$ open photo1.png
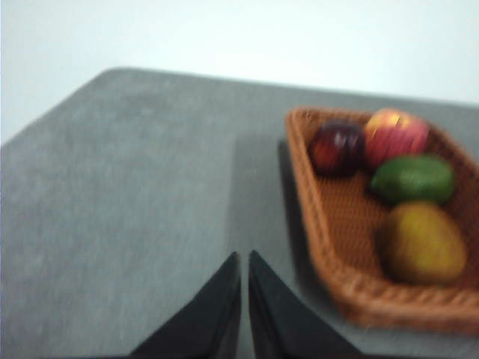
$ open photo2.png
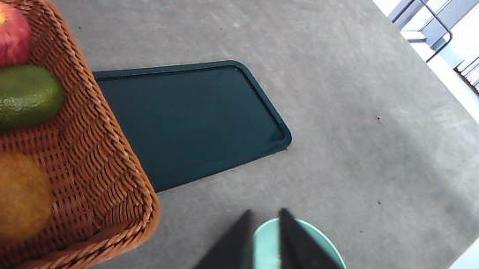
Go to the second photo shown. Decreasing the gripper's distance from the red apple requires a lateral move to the left.
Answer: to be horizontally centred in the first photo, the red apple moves left.
